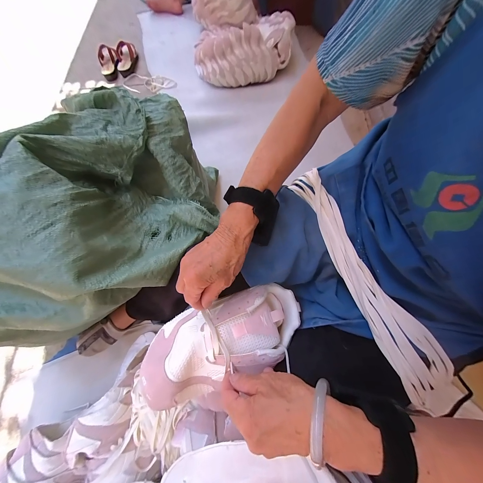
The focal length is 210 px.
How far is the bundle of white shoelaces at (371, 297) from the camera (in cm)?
29.9
